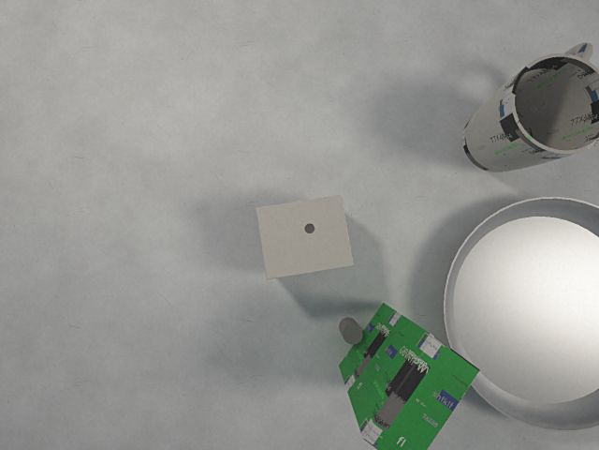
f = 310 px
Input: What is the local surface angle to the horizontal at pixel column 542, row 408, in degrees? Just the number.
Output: 30
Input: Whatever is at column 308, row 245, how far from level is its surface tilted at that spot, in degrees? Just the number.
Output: 0
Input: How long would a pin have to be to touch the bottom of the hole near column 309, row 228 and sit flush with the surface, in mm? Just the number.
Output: 7
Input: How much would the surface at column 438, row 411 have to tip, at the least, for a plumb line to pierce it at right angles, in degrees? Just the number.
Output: 0
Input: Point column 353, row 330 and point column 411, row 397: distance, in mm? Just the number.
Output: 84
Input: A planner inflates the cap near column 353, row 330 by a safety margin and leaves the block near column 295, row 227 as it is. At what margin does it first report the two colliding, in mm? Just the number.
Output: 48
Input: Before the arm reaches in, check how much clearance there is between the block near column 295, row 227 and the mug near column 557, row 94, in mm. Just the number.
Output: 126
